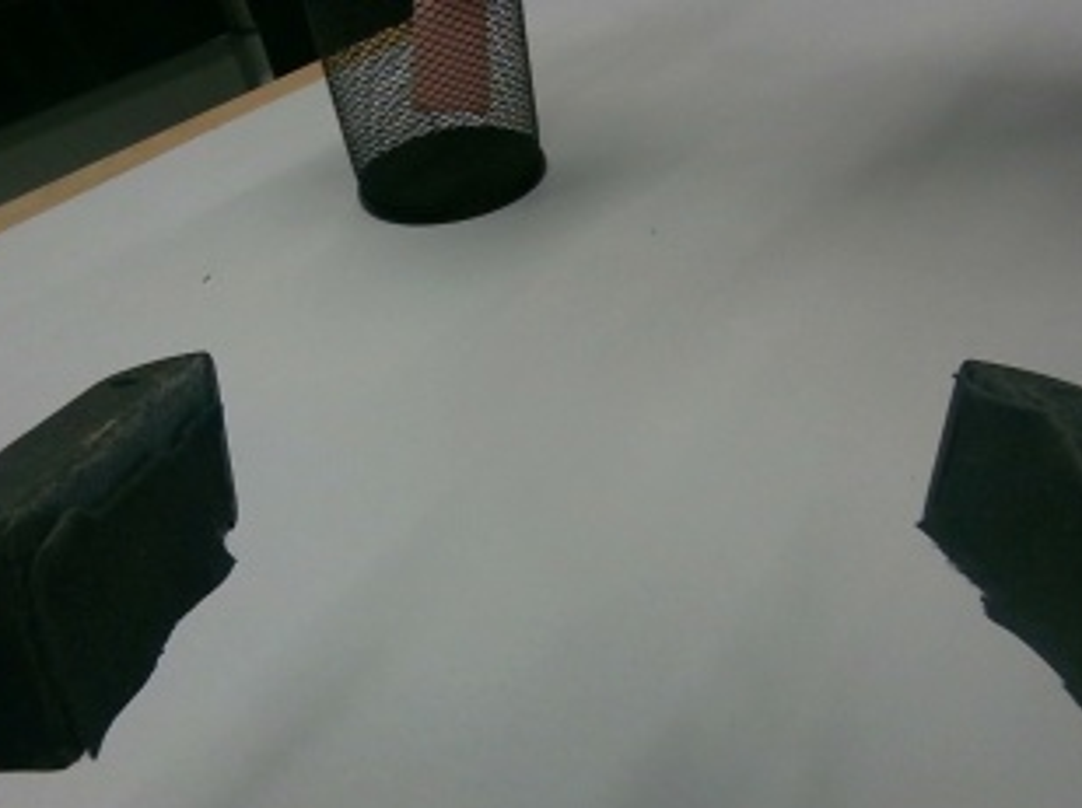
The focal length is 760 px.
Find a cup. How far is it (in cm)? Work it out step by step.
Position in the image: (449, 106)
Opposite edges: (339, 117), (533, 89)
Size in pixels = sqrt((533 - 339)**2 + (117 - 89)**2) = 196 px
Real size ~ 7.8 cm
Depth = focal length * real size / size in pixels = 760 * 7.8 / 196 = 30.2 cm
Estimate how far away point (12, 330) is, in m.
0.294
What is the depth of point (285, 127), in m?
0.427
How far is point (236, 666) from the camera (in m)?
0.168
